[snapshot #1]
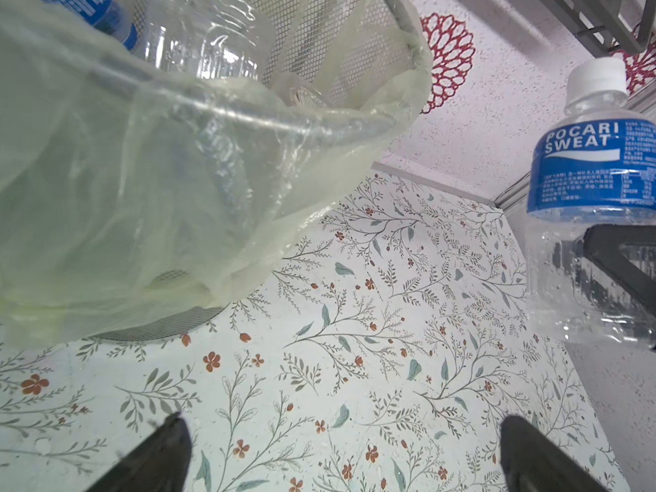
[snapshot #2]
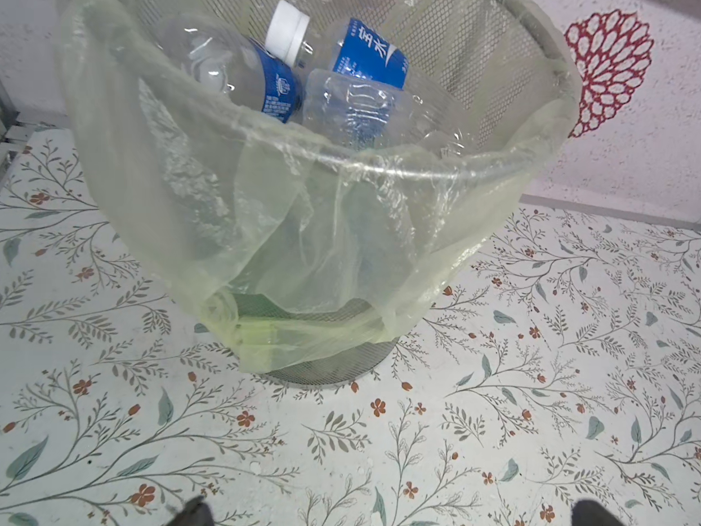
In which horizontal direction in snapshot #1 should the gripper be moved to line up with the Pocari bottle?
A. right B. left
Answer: A
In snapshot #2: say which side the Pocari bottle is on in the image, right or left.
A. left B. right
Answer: A
